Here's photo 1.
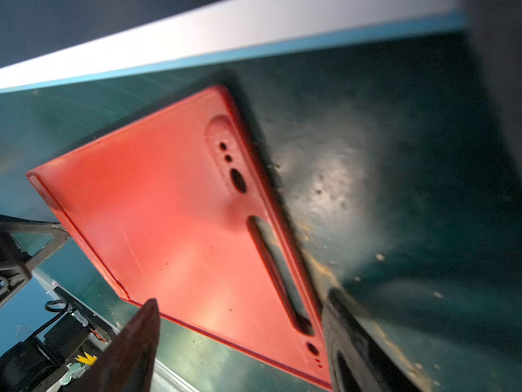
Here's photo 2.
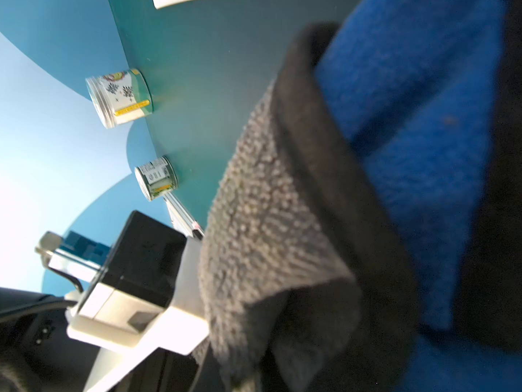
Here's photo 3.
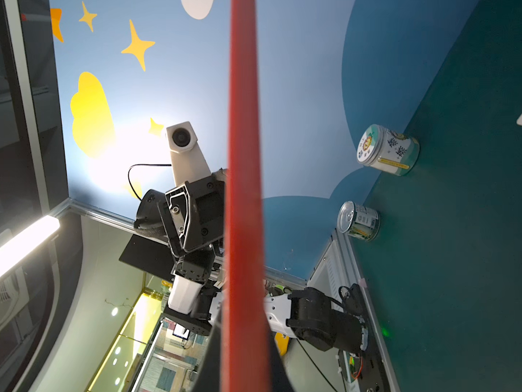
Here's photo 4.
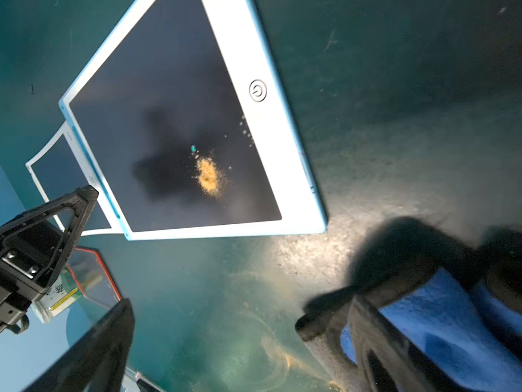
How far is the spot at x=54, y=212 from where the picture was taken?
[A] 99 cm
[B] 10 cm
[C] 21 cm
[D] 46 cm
C
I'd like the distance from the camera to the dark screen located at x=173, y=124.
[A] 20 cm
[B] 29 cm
A
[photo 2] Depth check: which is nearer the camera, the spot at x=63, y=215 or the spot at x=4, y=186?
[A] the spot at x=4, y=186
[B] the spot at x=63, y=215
A
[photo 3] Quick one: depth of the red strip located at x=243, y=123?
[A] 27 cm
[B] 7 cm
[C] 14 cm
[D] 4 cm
B
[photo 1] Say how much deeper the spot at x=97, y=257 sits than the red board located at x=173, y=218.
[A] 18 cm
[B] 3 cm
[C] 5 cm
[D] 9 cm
D
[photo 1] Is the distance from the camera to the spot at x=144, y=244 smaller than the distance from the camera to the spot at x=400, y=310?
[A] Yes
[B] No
B
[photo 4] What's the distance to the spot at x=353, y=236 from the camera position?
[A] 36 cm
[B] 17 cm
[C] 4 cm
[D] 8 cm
B
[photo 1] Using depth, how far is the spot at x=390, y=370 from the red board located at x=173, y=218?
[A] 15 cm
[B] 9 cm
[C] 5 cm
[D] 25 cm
B
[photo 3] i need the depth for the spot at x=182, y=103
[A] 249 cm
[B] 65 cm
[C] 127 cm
B
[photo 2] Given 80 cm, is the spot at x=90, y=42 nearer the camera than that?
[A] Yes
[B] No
A
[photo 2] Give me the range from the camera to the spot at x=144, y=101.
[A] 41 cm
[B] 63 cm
A
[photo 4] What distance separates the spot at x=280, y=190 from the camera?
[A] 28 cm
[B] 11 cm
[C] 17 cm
C
